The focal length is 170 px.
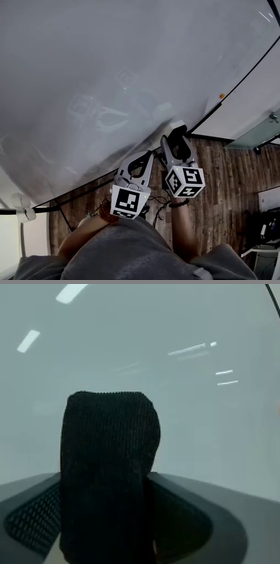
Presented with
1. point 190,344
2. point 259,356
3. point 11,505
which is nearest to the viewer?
point 11,505

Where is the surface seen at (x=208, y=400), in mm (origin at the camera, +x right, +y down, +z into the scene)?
(258, -80, 617)

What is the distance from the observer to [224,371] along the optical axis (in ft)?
2.062

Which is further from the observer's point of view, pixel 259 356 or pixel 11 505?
pixel 259 356

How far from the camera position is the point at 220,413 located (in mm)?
646

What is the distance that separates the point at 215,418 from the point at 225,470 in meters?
0.236

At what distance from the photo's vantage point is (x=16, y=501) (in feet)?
0.190

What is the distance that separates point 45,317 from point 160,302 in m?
0.414

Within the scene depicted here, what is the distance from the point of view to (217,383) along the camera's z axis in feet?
2.042

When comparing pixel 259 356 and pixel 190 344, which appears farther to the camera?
pixel 259 356

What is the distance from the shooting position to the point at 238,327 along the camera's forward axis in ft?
2.105

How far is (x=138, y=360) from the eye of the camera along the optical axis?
50.1cm

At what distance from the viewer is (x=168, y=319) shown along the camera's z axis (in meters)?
0.526

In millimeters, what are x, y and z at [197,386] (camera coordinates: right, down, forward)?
(210, -129, 590)

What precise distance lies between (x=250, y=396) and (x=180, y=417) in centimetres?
38.0

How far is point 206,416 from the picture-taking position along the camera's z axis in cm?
62.4

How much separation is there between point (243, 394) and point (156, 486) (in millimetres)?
742

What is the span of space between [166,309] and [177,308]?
51 mm

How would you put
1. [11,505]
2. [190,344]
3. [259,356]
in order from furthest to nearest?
[259,356] → [190,344] → [11,505]

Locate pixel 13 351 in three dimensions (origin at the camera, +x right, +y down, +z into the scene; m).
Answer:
(-0.358, -0.197, 0.355)

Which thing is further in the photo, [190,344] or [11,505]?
[190,344]

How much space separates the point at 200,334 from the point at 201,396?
0.776ft

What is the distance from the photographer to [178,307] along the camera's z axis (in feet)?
1.756
